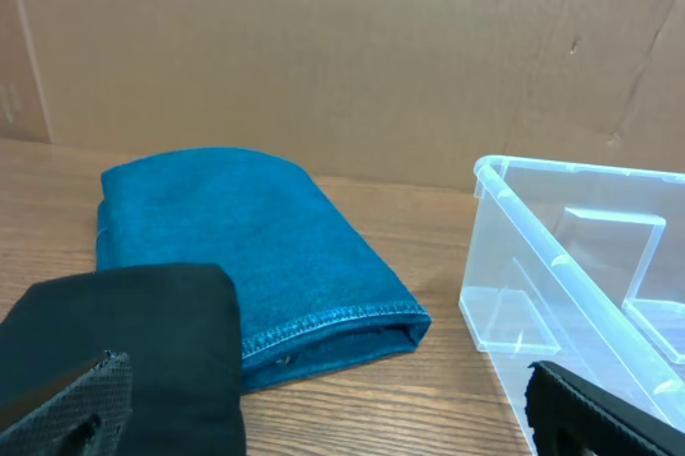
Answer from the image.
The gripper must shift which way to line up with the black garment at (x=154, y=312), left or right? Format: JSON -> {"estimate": "left"}
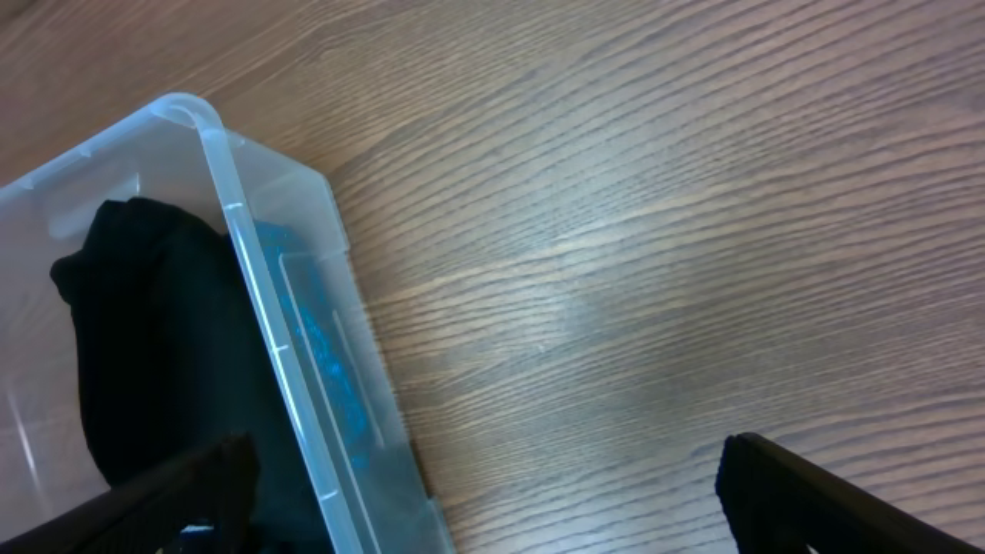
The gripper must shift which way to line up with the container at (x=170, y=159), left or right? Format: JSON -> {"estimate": "left"}
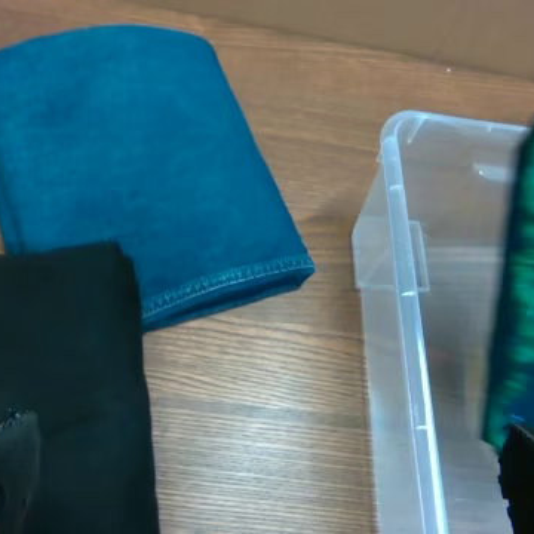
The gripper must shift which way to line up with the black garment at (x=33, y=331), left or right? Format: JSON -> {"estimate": "left"}
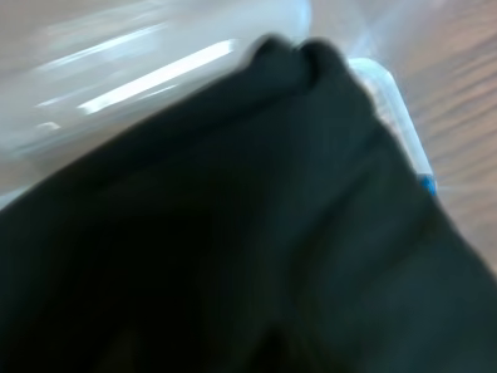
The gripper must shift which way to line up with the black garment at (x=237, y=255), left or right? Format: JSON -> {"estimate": "right"}
